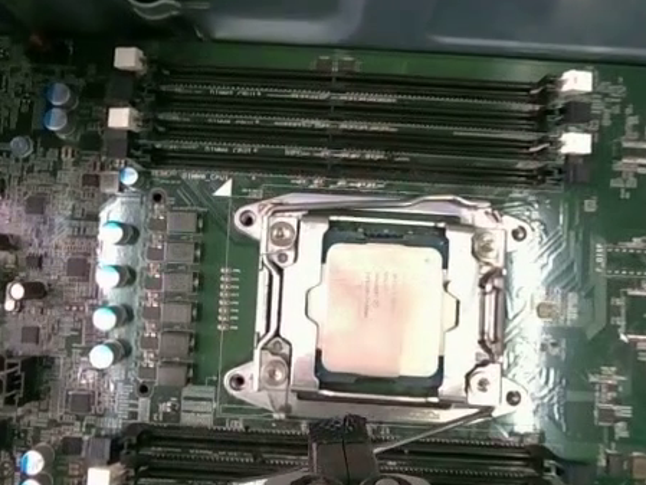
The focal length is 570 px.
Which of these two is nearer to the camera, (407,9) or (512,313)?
(407,9)

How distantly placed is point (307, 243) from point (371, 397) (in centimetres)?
5.5

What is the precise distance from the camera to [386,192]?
0.198 m

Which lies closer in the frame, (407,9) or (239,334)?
(407,9)

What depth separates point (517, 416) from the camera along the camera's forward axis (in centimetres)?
19.7

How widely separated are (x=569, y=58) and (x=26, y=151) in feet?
0.638

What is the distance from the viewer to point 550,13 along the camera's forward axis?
6.83 inches

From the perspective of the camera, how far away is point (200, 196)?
0.197m

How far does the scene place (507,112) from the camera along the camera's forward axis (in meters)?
0.199

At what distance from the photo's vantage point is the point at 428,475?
0.631 feet

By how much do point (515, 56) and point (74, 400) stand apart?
0.194 meters

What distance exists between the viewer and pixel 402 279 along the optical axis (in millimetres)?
190

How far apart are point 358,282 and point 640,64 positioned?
13.0 centimetres

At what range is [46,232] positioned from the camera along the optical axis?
0.195m

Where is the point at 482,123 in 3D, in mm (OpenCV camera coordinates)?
(55, -41, 198)

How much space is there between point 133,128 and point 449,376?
0.131 m

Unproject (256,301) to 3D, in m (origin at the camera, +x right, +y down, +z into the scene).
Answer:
(-0.023, 0.020, 0.196)

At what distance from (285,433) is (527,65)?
0.152 metres

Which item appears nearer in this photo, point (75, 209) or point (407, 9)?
point (407, 9)

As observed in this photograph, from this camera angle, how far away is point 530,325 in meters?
0.199

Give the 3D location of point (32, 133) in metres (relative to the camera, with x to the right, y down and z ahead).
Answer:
(-0.103, -0.039, 0.197)
